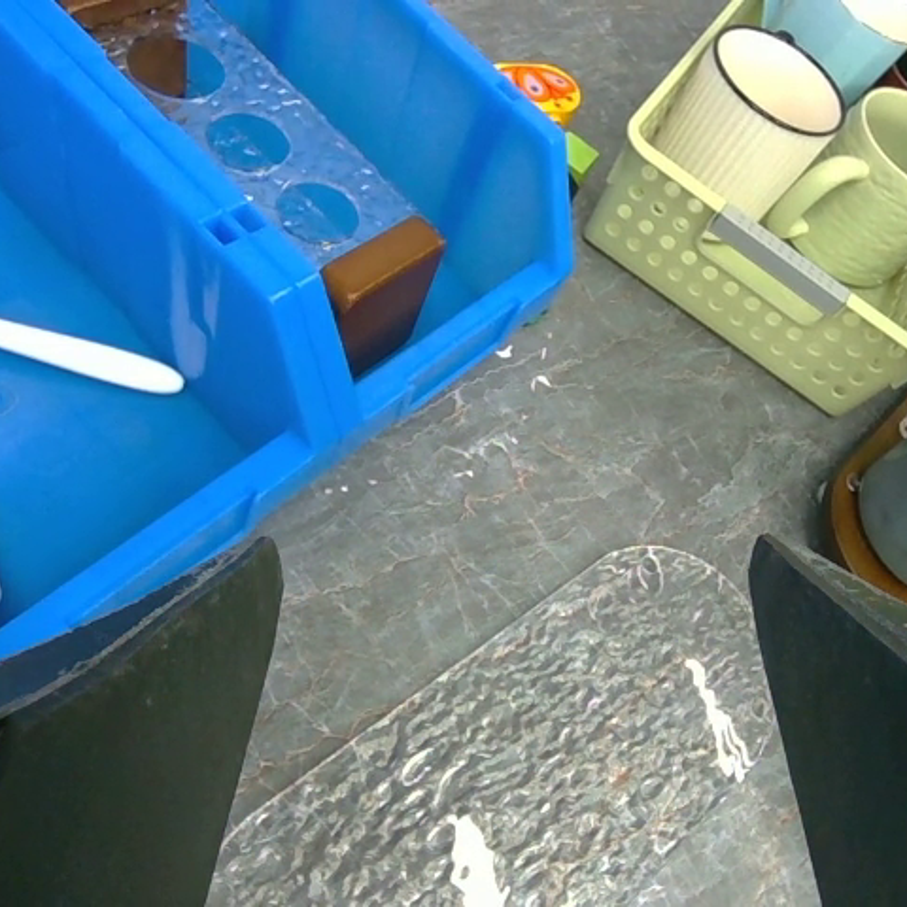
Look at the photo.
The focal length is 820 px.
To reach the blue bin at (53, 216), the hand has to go left.
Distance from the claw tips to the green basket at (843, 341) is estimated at 34.9 cm.
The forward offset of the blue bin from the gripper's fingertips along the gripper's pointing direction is 22.2 cm.
